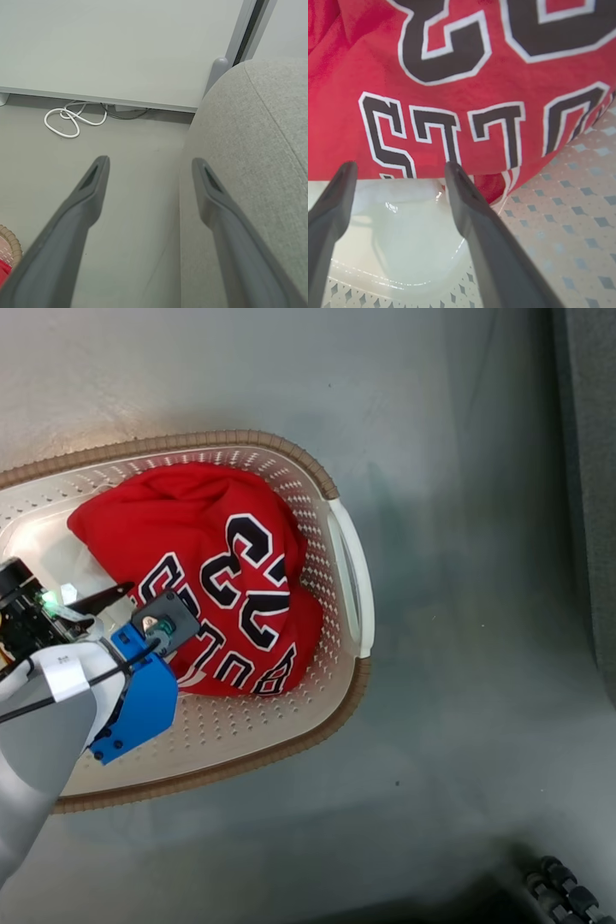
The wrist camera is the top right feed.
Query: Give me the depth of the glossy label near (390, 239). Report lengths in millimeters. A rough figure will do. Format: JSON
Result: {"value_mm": 199}
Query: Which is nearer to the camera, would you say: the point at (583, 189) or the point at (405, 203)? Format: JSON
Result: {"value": "point at (583, 189)"}
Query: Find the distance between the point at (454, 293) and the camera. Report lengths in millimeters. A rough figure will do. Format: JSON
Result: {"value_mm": 198}
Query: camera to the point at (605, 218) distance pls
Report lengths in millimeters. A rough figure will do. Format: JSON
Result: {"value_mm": 130}
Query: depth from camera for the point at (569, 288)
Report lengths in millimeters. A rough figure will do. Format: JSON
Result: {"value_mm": 131}
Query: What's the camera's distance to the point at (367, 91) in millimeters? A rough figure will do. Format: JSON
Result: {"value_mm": 117}
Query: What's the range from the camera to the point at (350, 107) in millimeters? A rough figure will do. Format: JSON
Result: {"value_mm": 120}
